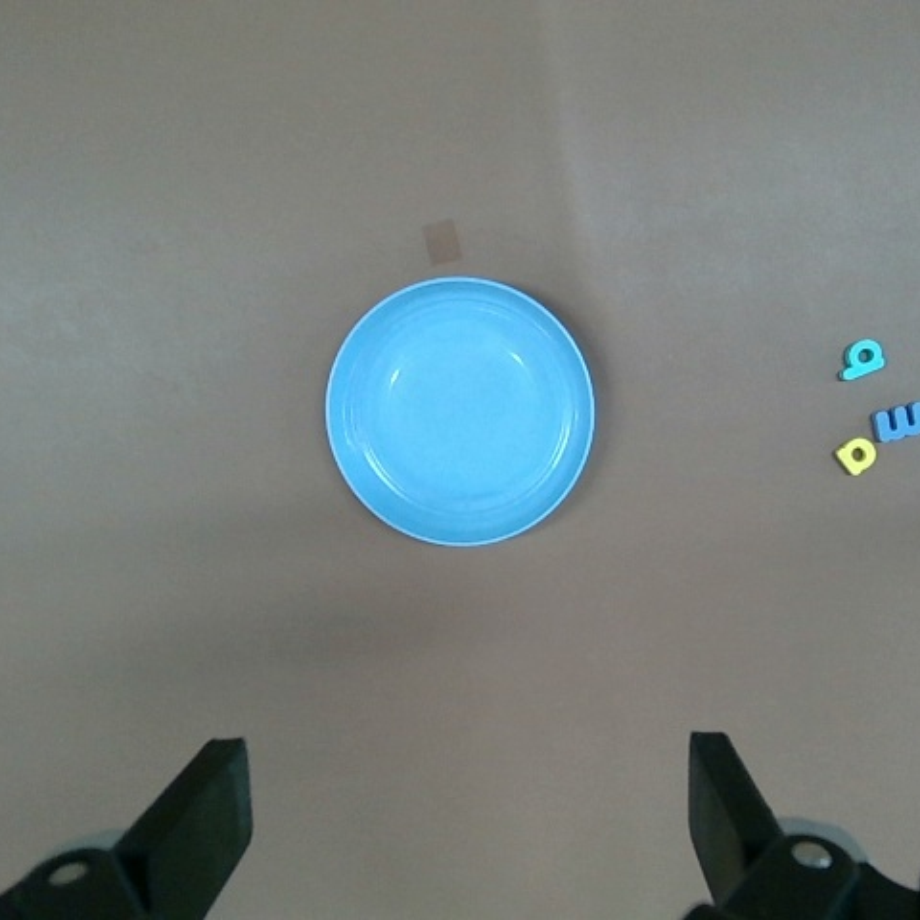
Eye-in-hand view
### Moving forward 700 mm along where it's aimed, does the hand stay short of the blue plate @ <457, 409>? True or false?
False.

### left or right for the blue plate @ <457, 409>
Left.

